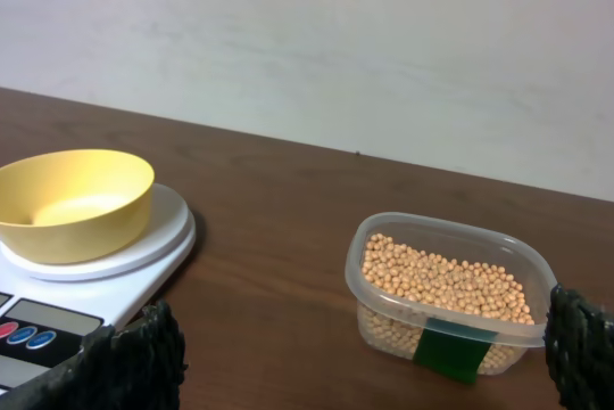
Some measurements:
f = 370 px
To aim directly at the green label seen at (449,353), the end effector must shift, in its own camera frame, down.
Of the two candidates, the white round-topped scale seen at (166,231) and the bowl seen at (69,194), the one nearest the TCP is the white round-topped scale.
Relative to the gripper, the green label seen at (449,353) is on the right.
